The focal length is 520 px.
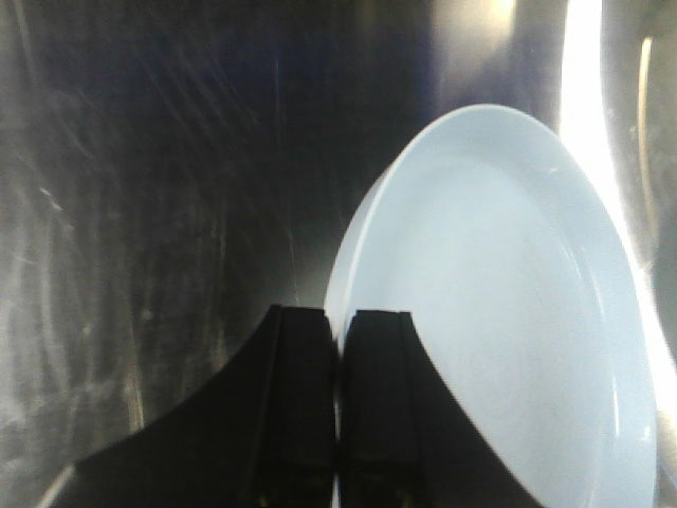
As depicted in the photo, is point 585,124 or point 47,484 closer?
point 47,484

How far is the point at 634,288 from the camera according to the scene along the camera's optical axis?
0.709 ft

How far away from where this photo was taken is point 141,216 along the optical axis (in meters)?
0.22

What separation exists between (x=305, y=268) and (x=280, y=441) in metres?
0.16

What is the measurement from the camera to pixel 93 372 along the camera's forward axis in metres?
0.20

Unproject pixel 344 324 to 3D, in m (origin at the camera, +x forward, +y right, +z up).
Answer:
(0.109, 0.004, -0.019)

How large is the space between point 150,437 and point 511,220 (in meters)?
0.16

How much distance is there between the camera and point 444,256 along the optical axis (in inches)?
6.84

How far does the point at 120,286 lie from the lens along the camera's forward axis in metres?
0.21

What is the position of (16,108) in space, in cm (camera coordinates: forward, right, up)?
(20.9, -12.2, 4.9)

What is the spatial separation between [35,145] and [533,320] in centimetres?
20.4

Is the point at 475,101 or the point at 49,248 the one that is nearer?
the point at 49,248

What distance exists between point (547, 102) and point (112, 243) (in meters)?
0.25

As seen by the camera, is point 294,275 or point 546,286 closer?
point 546,286

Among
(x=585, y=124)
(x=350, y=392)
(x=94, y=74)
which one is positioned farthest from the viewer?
(x=585, y=124)

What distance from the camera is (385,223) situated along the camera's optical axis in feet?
0.50

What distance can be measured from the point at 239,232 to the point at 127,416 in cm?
8.4

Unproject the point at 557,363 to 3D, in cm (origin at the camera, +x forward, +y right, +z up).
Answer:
(20.3, 8.9, -5.1)

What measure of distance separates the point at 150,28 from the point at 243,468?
224 mm

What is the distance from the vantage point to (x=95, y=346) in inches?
7.83

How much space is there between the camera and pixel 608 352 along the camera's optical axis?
0.22m

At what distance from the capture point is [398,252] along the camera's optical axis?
158 mm

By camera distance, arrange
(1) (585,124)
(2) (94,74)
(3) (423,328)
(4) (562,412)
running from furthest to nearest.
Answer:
(1) (585,124) > (2) (94,74) > (4) (562,412) > (3) (423,328)
